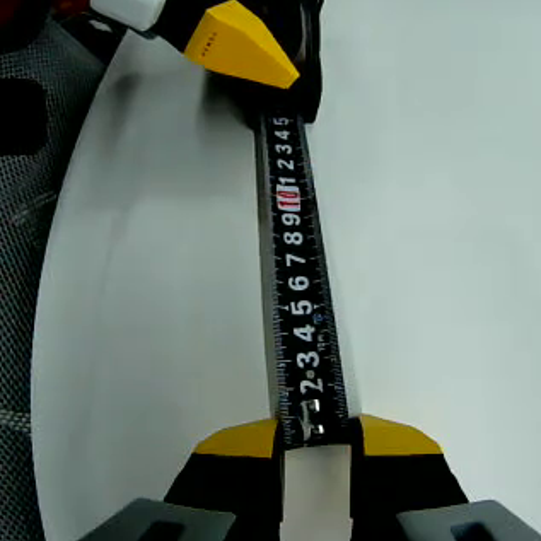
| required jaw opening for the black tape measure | 1 in |
